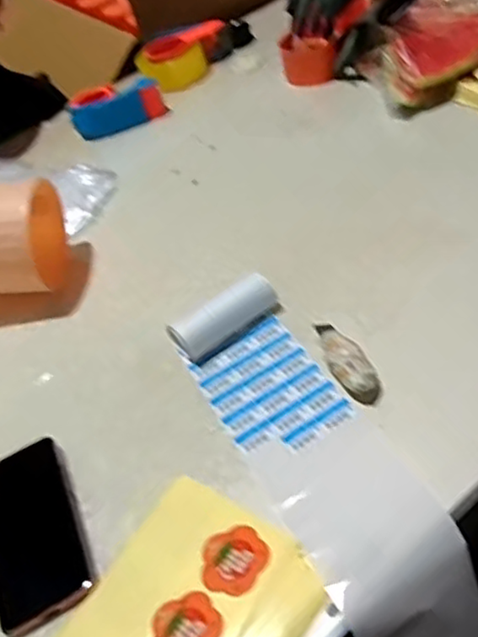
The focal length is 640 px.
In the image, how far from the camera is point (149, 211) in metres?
0.89

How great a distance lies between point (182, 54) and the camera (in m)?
1.13

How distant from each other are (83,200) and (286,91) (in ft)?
1.20

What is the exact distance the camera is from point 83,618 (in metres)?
0.53

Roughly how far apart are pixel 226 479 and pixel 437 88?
0.64 m

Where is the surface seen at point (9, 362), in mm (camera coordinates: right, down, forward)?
(-256, 48, 742)

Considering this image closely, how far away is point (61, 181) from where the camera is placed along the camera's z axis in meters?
0.94

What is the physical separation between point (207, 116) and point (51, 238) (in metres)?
0.34

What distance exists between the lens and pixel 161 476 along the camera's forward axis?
0.60 m

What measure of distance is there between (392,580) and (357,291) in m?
0.30

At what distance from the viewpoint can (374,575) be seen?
498 mm

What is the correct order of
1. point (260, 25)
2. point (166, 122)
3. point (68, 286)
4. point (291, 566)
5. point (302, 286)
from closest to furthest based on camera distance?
point (291, 566)
point (302, 286)
point (68, 286)
point (166, 122)
point (260, 25)

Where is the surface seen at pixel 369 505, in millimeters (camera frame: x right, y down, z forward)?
(106, 149, 527)

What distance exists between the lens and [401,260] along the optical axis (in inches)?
27.68

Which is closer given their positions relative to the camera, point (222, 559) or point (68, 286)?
point (222, 559)

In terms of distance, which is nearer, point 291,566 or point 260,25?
point 291,566

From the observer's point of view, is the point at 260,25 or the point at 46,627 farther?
the point at 260,25

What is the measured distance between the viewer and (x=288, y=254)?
2.503ft

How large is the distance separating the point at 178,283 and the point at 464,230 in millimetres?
337

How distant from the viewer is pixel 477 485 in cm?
52.5

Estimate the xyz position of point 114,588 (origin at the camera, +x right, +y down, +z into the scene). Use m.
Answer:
(-0.099, 0.214, 0.540)

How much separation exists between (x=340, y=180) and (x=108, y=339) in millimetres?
360

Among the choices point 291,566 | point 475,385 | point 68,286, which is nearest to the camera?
point 291,566
